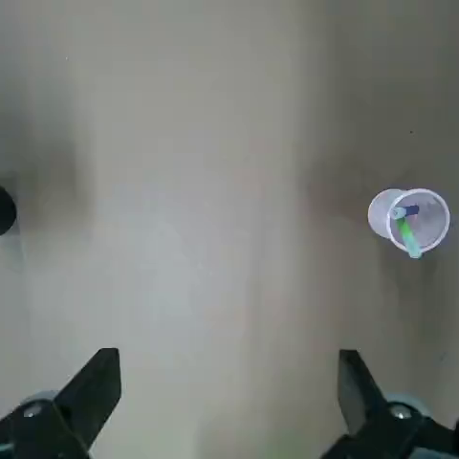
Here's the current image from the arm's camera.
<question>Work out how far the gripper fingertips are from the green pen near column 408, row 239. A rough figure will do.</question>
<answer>44 centimeters</answer>
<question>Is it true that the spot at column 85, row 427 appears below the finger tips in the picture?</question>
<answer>yes</answer>
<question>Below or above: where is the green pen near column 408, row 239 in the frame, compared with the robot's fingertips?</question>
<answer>above</answer>
